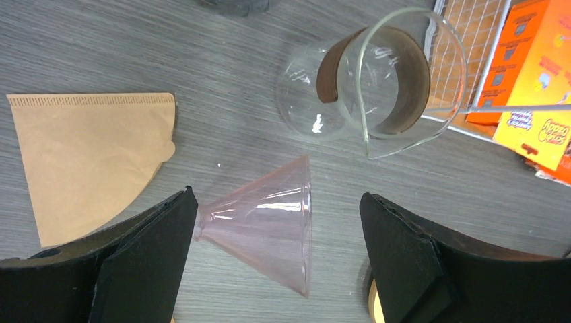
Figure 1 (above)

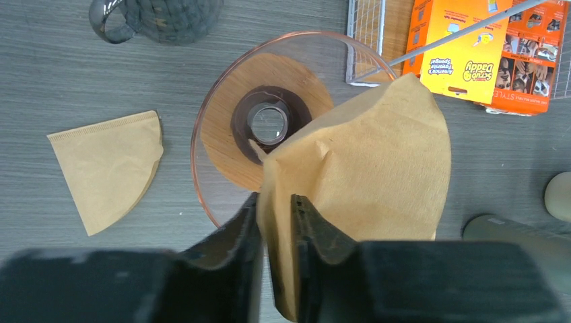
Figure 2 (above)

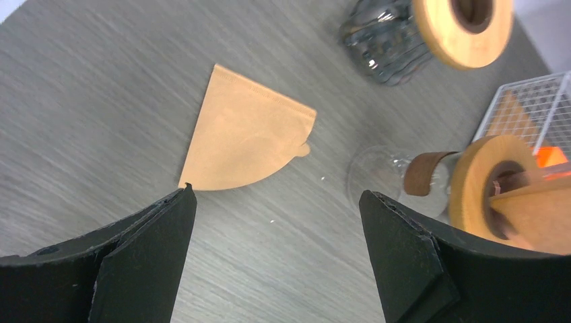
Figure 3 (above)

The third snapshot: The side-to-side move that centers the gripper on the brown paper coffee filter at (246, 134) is 3.3 centimeters to the left.
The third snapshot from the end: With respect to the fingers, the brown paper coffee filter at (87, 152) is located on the left.
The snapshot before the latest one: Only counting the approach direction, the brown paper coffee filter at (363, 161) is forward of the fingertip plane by 1.0 centimeters.
